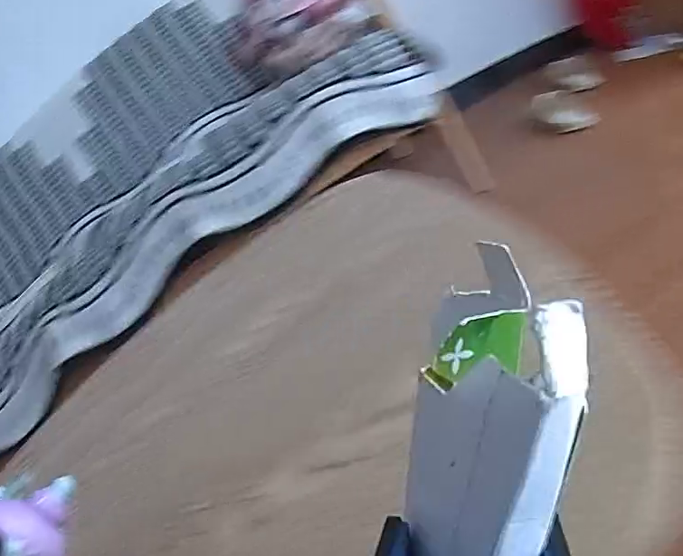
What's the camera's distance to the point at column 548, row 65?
Around 1906 millimeters
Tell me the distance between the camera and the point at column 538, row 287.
Around 287 millimeters
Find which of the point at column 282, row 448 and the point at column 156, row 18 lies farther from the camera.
The point at column 156, row 18
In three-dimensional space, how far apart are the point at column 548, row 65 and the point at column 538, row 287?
Around 1929 millimeters
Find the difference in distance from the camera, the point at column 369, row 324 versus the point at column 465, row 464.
Around 259 millimeters
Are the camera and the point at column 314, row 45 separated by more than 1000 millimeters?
Yep
